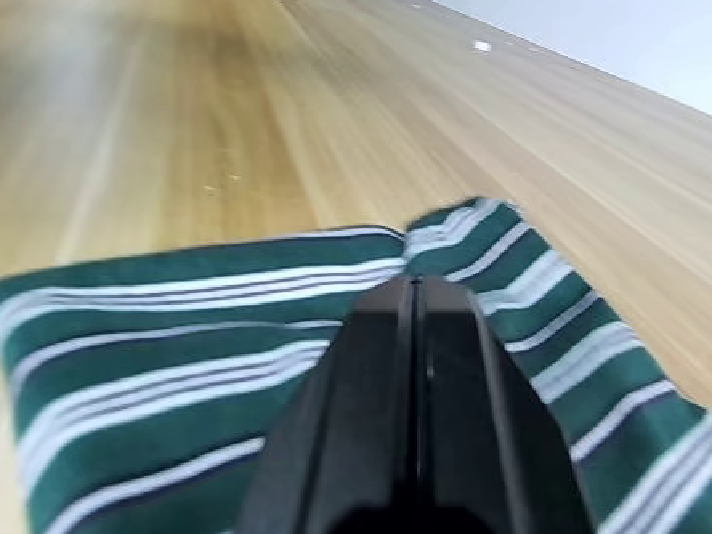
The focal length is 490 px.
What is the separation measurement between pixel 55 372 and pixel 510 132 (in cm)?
35.7

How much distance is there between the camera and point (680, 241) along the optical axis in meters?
0.28

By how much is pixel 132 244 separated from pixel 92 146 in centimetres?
8.4

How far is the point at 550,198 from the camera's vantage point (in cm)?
28.9

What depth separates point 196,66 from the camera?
36.0 centimetres

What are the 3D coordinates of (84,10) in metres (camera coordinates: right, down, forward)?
(-0.239, -0.226, 0.430)

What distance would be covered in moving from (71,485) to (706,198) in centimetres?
41.0

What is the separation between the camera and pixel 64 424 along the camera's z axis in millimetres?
111

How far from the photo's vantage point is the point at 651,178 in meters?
0.36

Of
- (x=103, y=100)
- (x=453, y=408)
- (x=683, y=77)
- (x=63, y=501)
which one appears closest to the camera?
(x=453, y=408)

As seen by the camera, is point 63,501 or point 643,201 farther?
point 643,201

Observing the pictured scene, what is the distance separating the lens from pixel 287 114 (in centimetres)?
31.3

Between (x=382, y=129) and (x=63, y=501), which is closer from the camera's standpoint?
(x=63, y=501)

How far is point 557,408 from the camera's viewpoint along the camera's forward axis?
0.14 meters

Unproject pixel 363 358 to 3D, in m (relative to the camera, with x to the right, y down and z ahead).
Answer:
(0.001, 0.013, 0.070)

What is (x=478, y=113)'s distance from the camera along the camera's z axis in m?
0.41

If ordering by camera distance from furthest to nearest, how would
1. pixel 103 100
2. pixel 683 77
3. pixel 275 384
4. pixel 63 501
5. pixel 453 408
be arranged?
pixel 683 77, pixel 103 100, pixel 275 384, pixel 63 501, pixel 453 408

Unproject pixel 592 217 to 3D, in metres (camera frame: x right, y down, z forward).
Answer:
(0.138, -0.029, 0.279)

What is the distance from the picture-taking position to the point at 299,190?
232 mm

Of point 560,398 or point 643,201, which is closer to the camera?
point 560,398

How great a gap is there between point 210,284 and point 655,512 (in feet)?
0.45

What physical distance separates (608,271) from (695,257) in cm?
7.3
